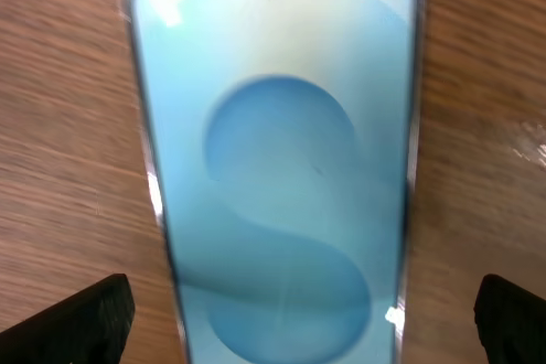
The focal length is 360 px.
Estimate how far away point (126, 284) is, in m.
0.09
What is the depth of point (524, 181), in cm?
10.8
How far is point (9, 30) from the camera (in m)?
0.09
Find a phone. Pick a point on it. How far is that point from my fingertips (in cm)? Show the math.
Where the fingertips would meet: at (304, 294), depth ≈ 9.5 cm
Phone: at (277, 50), depth ≈ 9.3 cm
Forward = object depth - fingertip depth = 9.3 - 9.5 = -0.2 cm
Right of the fingertips ≈ -0.7 cm
Down from the fingertips ≈ -6.4 cm
Straight-line distance = √(forward² + right² + down²) = √((-0.2)² + (-0.7)² + (-6.4)²) = 6.4 cm
